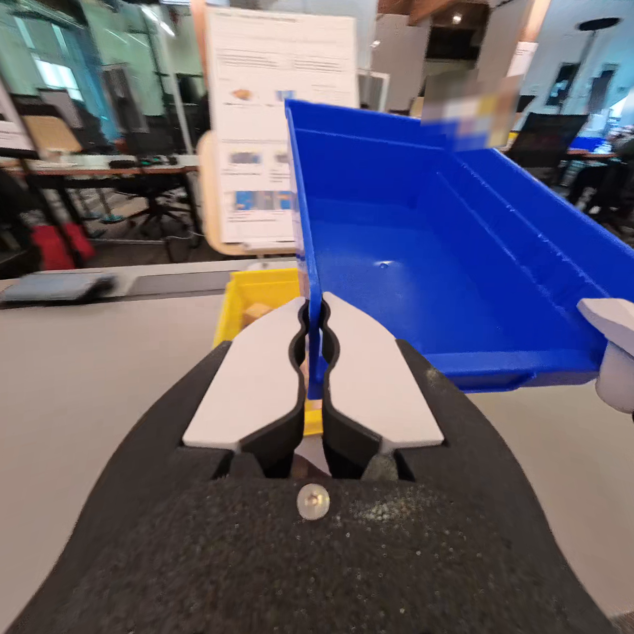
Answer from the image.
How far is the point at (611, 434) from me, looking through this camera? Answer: roughly 36.1 cm
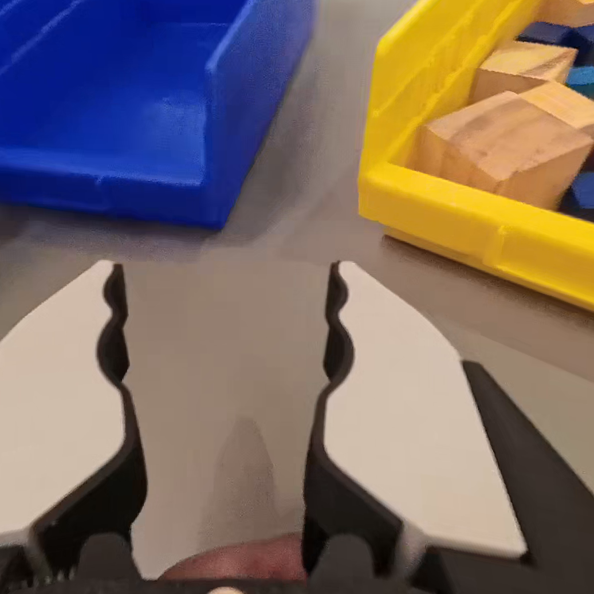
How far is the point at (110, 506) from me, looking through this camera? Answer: roughly 6.6 cm
